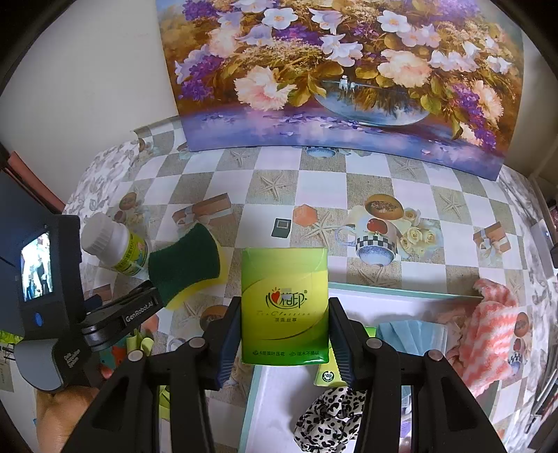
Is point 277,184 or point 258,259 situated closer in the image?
point 258,259

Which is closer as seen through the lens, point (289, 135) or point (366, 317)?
point (366, 317)

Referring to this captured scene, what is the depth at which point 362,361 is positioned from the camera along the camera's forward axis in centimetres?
6.8

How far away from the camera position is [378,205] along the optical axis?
254 mm

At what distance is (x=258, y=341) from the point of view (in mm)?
99

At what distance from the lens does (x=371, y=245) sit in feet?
0.771

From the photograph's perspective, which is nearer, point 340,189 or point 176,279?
point 176,279

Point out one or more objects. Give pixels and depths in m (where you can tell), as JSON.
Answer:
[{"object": "blue mask", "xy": [412, 332], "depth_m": 0.166}, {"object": "leopard-print scrunchie", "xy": [327, 418], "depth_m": 0.134}, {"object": "flower painting", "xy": [342, 70], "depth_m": 0.204}, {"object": "green tissue pack", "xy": [284, 303], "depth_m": 0.104}, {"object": "white tray", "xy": [400, 296], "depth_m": 0.193}, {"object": "pink striped cloth", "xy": [488, 338]}]

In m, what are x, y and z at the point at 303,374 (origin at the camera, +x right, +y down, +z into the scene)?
(0.021, 0.130, 0.188)

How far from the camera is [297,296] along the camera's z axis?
10.4 cm

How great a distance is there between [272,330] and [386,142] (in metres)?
0.309

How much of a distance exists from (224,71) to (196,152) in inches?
6.37

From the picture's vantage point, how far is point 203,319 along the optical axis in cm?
22.6

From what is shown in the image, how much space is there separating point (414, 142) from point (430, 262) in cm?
18.6

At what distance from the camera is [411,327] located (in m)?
0.170

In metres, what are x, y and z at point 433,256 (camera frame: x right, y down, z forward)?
(0.186, 0.014, 0.218)

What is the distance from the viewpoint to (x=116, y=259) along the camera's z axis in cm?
20.5

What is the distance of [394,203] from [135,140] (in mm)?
610
